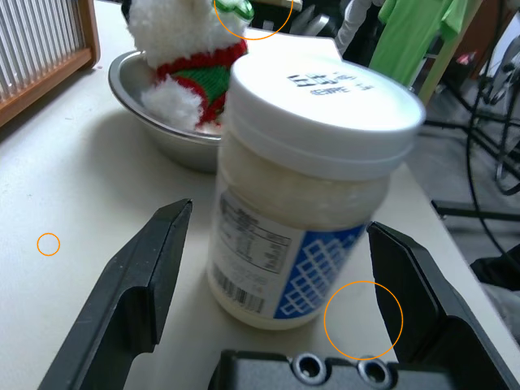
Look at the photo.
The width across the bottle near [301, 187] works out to 5.3cm.
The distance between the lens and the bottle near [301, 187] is 9.1cm.
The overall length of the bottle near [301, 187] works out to 11.1cm.
